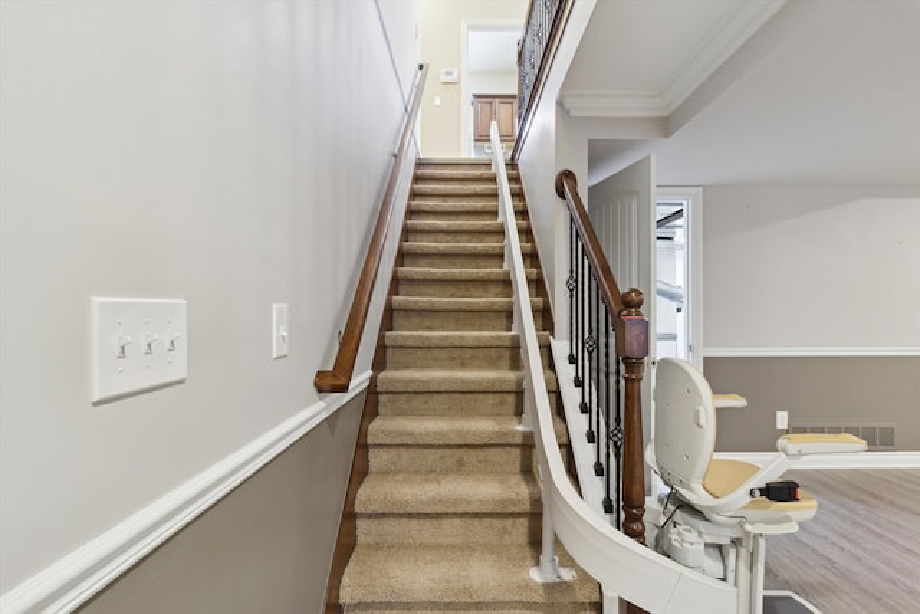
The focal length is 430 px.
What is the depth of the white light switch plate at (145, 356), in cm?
57.1
